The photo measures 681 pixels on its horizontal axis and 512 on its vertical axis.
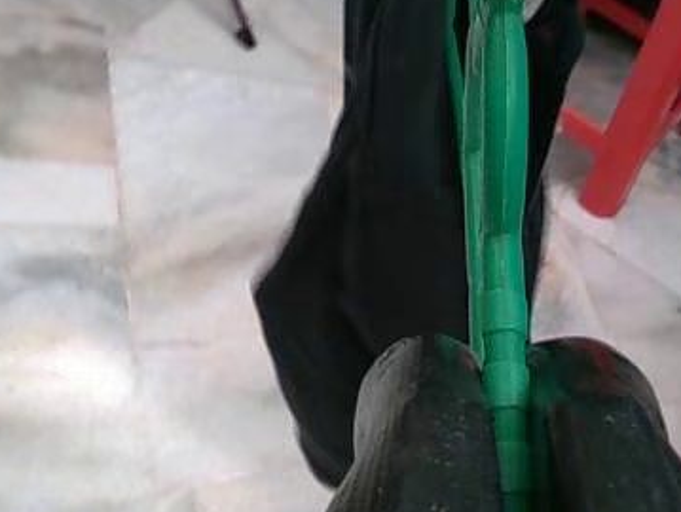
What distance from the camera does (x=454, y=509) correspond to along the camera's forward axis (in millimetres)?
59

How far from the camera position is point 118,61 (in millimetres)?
1308

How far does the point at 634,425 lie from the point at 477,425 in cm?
1.4

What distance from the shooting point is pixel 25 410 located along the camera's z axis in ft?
3.099

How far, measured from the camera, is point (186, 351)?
3.307 feet

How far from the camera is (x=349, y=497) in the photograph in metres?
0.065

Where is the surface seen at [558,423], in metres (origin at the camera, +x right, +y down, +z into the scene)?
(0.020, 0.016, 0.069)

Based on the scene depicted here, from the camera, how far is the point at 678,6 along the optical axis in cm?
98.7

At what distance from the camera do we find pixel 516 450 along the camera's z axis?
0.075 m

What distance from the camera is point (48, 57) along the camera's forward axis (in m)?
1.294

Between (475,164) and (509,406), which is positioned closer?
(509,406)

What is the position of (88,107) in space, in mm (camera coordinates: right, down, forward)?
(-376, -223, 1240)

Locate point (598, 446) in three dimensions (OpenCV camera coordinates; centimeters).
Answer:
(2.3, 1.7, 6.4)

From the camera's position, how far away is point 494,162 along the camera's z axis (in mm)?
98

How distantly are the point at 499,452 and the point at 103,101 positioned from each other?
1.261m

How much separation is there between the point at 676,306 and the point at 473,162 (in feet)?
3.889

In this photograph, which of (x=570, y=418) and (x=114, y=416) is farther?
(x=114, y=416)

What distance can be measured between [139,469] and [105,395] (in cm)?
10.6

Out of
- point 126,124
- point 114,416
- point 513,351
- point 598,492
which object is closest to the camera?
point 598,492

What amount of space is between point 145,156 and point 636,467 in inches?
46.65

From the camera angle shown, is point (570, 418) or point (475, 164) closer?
point (570, 418)

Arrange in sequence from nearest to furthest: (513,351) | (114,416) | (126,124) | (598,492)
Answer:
(598,492) → (513,351) → (114,416) → (126,124)

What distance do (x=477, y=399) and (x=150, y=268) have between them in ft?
3.406
